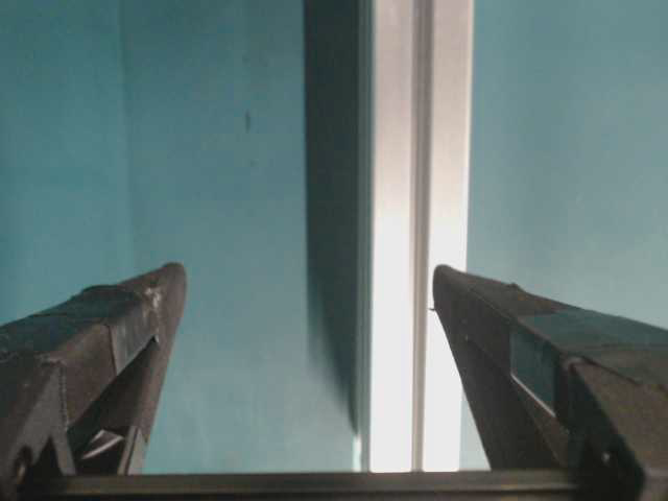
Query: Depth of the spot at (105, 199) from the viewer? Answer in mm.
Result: About 268 mm.
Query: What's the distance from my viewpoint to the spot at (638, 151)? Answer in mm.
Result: It's about 261 mm away.
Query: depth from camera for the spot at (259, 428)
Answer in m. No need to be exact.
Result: 0.28 m from the camera.
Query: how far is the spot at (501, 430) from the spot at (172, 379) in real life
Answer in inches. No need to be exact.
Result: Close to 7 in.
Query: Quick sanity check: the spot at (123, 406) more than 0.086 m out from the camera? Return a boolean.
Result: True
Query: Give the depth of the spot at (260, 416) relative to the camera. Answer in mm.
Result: It's 283 mm away.
